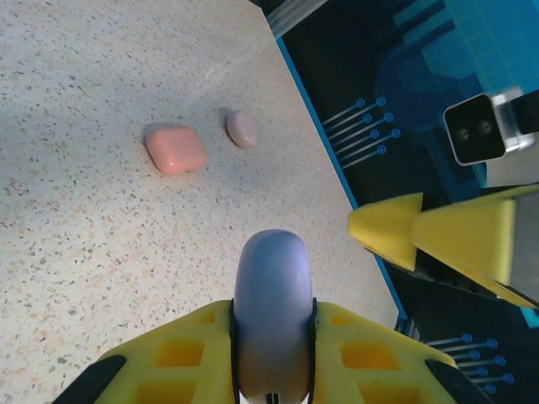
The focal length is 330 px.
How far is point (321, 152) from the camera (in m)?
0.655
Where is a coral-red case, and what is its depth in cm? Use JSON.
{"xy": [176, 148], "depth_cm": 29.5}
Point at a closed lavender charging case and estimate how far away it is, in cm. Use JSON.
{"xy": [271, 291], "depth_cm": 7.7}
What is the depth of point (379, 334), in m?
0.073
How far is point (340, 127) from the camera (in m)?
0.730
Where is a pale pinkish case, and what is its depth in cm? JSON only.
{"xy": [242, 129], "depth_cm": 40.6}
